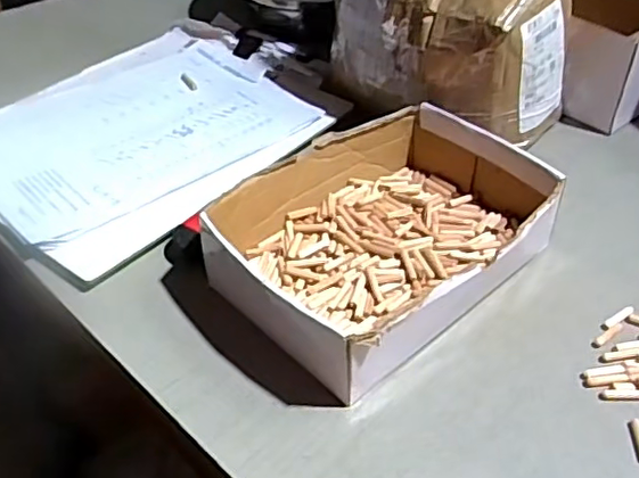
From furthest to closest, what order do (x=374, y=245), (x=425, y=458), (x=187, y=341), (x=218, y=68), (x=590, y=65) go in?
1. (x=218, y=68)
2. (x=590, y=65)
3. (x=374, y=245)
4. (x=187, y=341)
5. (x=425, y=458)

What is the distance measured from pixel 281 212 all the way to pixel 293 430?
7.41 inches

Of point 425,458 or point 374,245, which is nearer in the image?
point 425,458

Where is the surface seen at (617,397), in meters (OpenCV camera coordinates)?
(0.195, 0.104, 0.418)

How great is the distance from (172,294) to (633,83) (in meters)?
0.488

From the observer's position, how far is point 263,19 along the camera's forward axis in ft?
2.728

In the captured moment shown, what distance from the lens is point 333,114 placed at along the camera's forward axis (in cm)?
66.7

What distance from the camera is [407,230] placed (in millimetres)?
529

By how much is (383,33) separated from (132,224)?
0.897 ft

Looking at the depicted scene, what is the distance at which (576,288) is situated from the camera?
505 mm

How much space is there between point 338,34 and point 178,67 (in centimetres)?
19.1

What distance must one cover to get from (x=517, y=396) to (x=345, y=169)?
9.64 inches

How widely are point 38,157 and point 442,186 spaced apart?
362 mm

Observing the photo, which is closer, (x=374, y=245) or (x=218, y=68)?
(x=374, y=245)

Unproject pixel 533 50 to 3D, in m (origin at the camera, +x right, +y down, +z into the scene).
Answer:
(0.190, -0.167, 0.574)

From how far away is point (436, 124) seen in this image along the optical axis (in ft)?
1.895

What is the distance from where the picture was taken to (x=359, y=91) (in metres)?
0.658

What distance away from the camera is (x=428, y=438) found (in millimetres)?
405

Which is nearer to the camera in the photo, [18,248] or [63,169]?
[18,248]

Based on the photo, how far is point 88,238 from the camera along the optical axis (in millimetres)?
529

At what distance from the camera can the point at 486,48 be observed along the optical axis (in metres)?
0.548

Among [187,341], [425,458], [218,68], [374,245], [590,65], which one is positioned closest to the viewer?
[425,458]

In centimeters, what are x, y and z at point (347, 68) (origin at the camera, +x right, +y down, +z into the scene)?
(2.9, -16.9, 66.2)
